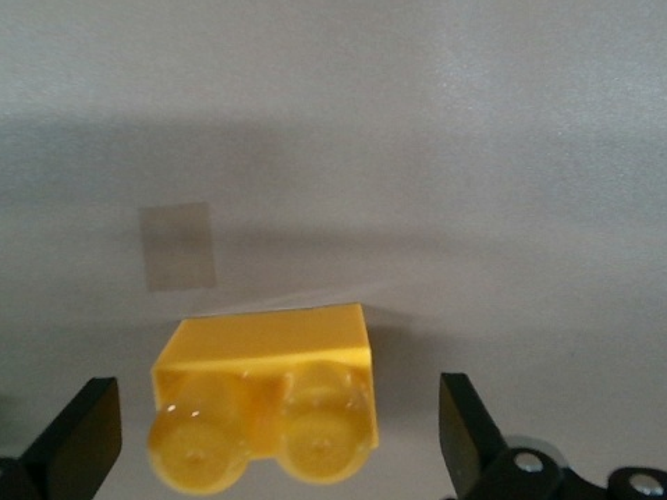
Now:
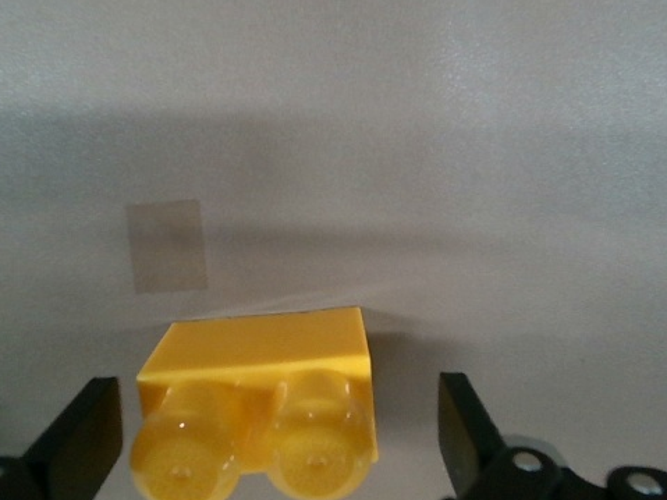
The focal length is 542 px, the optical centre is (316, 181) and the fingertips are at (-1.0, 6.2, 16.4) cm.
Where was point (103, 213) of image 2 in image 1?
[118, 216]
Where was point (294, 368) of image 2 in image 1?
[299, 360]
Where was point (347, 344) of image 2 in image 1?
[348, 338]
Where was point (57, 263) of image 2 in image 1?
[74, 263]
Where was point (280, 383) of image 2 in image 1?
[286, 373]
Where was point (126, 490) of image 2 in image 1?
[142, 474]
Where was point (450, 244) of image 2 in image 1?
[445, 244]
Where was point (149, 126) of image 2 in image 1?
[161, 133]
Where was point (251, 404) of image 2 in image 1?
[259, 393]
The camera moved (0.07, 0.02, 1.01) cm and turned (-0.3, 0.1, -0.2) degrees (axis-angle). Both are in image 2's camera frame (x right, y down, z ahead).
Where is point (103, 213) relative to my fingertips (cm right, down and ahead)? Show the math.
In image 1: (118, 216)
Lens distortion: small
Without the rotation = (118, 216) rotated by (0.3, -0.1, 0.2) degrees = (117, 212)
Shift in x = 117 - 103 = 14 px
Pixels from centre = 117 - 316 = -199 px
Depth = (focal length × move right - pixels from centre × move ahead) / shift = (542 × 0.07 - (-199) × 1.01) / 14 = (37.94 - (-200.99)) / 14 = 238.93 / 14 = 17.1 cm
Right of the camera = (x - centre x) × depth / focal length = (103 - 316) × 17.1 / 542 = -6.7 cm
Down from the camera = (y - centre y) × depth / focal length = (213 - 181) × 17.1 / 542 = 1.0 cm
From the fingertips = (right, down, depth) - fingertips = (-6.7, 1.0, 17.1) - (-1.0, 6.2, 16.4) = (-5.7, -5.2, 0.7) cm
If I closed now, would that point be between the fingertips? no
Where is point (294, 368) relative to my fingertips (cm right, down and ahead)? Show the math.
In image 1: (299, 360)
Lens distortion: small
Without the rotation = (299, 360) rotated by (0.3, -0.1, 0.2) degrees = (297, 357)
Shift in y = 357 - 368 = -11 px
Pixels from centre = 357 - 181 = 176 px
Depth = (focal length × move down - pixels from centre × move ahead) / shift = (542 × 0.02 - 176 × 1.01) / (-11) = (10.84 - 177.76) / (-11) = -166.92 / (-11) = 15.2 cm
Right of the camera = (x - centre x) × depth / focal length = (294 - 316) × 15.2 / 542 = -0.6 cm
Down from the camera = (y - centre y) × depth / focal length = (368 - 181) × 15.2 / 542 = 5.2 cm
From the fingertips = (right, down, depth) - fingertips = (-0.6, 5.2, 15.2) - (-1.0, 6.2, 16.4) = (0.4, -1.0, -1.2) cm
If I closed now, would that point be between the fingertips? maybe
